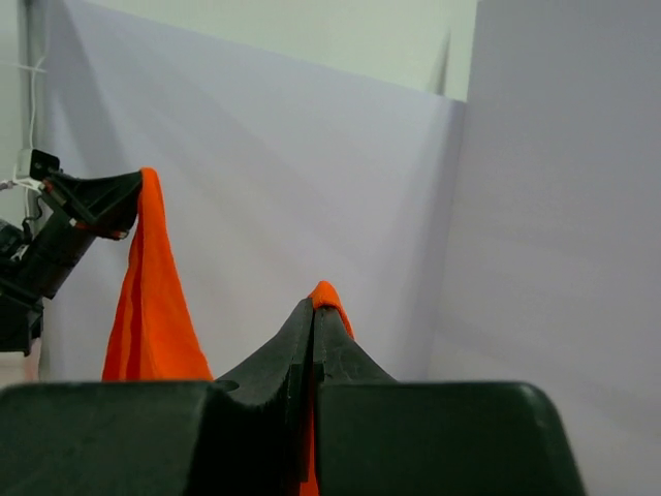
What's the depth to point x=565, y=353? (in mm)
947
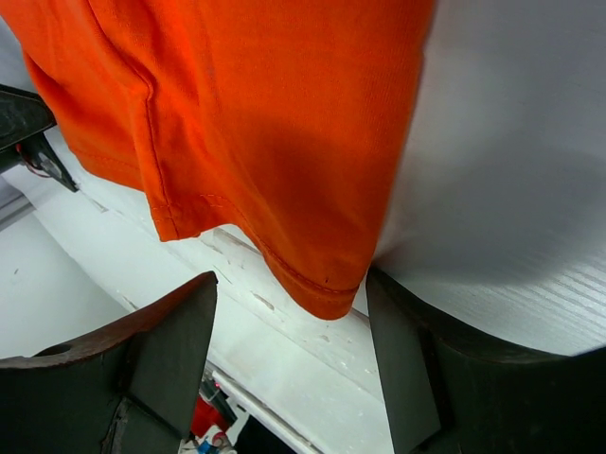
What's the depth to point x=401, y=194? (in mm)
113
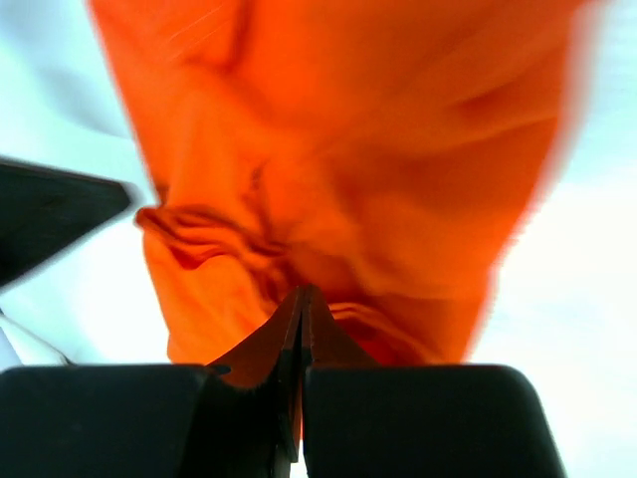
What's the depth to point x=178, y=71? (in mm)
189
